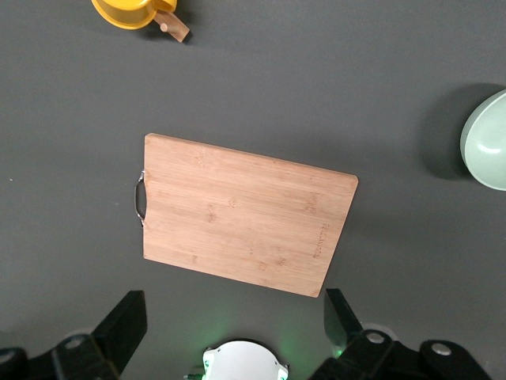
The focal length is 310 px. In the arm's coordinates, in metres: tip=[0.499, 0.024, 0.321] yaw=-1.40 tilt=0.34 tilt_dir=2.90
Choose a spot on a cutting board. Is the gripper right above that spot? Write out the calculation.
Cutting board: pixel (237, 214)
Going straight down, the gripper lands at: (278, 150)
Error right in the picture ≈ -0.065 m
Error up in the picture ≈ -0.106 m
Picture right, in the arm's axes = (cos(yaw), sin(yaw)) = (cos(-1.40), sin(-1.40)) = (0.170, -0.985)
Picture up, in the arm's axes = (-sin(yaw), cos(yaw)) = (0.985, 0.170)
Move = error right * picture right + error up * picture up = -0.065 * (0.170, -0.985) + (-0.106) * (0.985, 0.170) = (-0.115, 0.046) m
Goal = tip + move = (0.499, 0.024) + (-0.115, 0.046) = (0.384, 0.070) m
Length of the move = sqrt((-0.115)^2 + 0.046^2) = 0.124 m
Lined up (within 0.02 m)? 0.124 >= 0.02, so no
